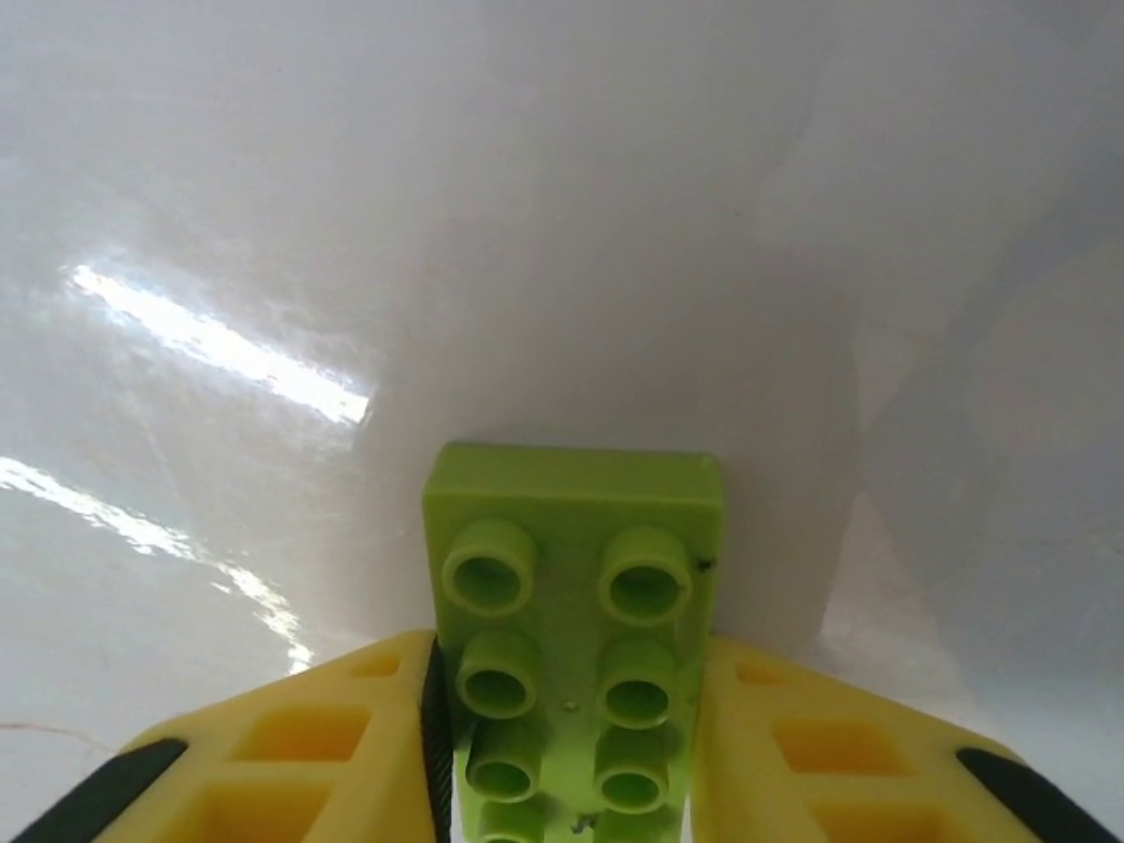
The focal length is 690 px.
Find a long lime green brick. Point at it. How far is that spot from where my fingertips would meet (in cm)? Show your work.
Where the fingertips would meet: pixel (568, 668), depth: about 9.4 cm
Long lime green brick: pixel (575, 557), depth: about 7.3 cm
Forward = object depth - fingertip depth = 7.3 - 9.4 = -2.1 cm
Right of the fingertips: about 0.0 cm
Down from the fingertips: about -1.9 cm
Distance = sqrt(forward^2 + right^2 + down^2) = sqrt((-2.1)^2 + 0.0^2 + (-1.9)^2) = 2.8 cm
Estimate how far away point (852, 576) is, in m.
0.08
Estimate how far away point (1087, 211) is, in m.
0.06
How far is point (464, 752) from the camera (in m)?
0.09
